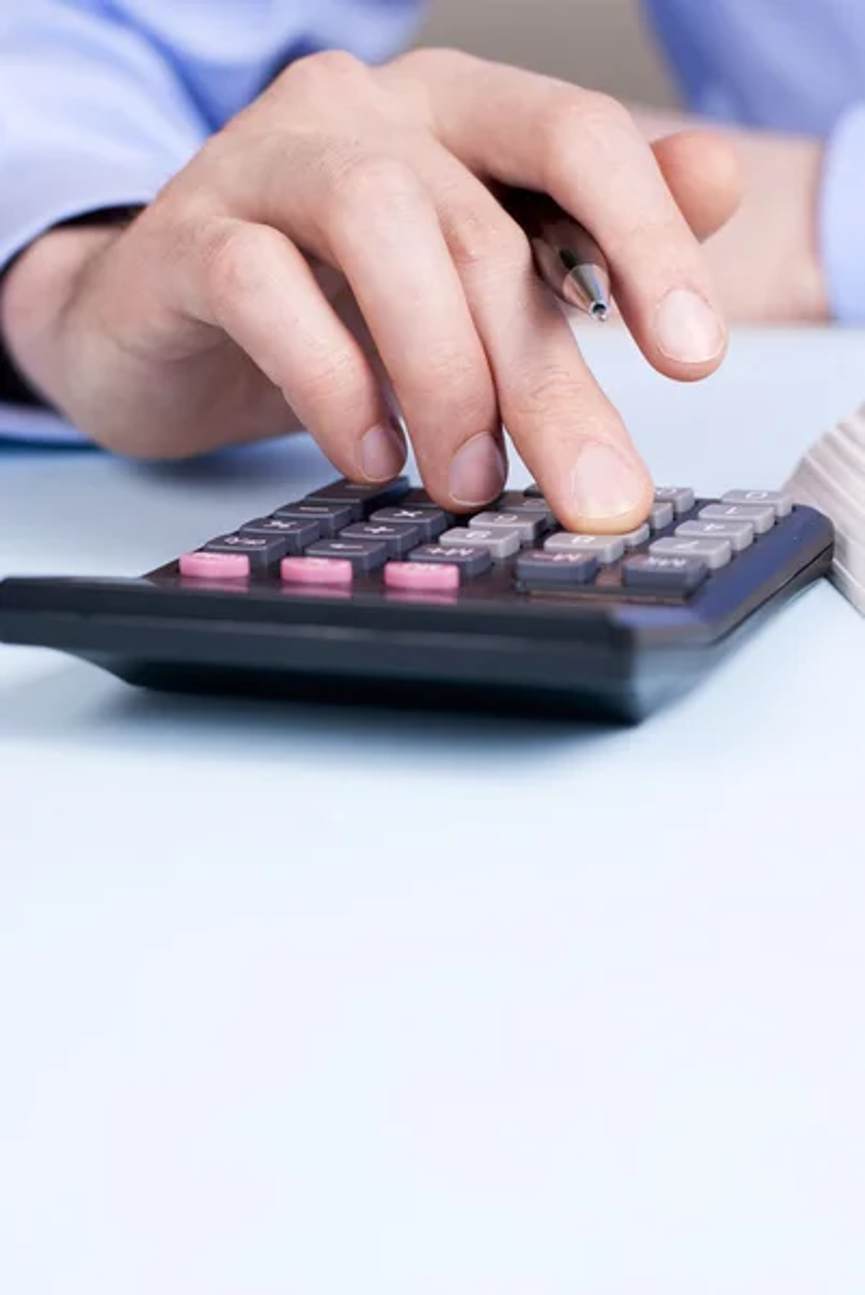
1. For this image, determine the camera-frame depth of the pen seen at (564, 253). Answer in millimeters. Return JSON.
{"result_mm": 521}
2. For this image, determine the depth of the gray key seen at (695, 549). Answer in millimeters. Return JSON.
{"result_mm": 445}
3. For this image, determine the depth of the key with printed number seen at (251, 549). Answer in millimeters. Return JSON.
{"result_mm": 449}
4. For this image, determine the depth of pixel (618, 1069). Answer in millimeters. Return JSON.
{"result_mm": 337}
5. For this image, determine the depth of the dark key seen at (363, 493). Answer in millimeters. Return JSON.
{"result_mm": 507}
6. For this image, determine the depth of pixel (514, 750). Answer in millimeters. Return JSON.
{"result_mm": 418}
